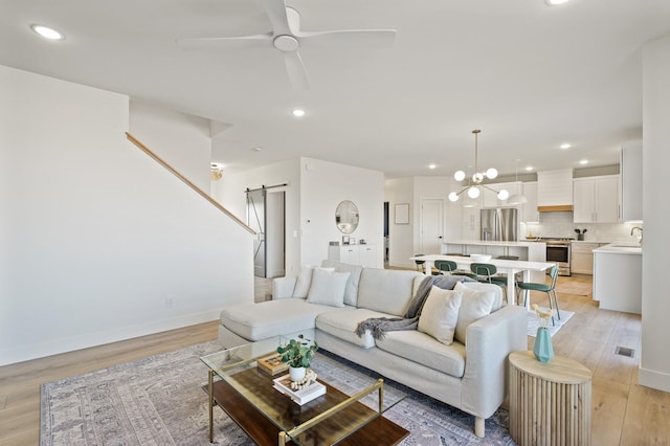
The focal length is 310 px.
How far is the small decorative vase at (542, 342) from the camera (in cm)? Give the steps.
Endpoints: (543, 326), (543, 362)
True size: about 21.8 cm
Size in the image = 362 - 326 = 36 px
Distance from the camera = focal length * true size / size in the image = 310 * 21.8 / 36 = 187.7 cm
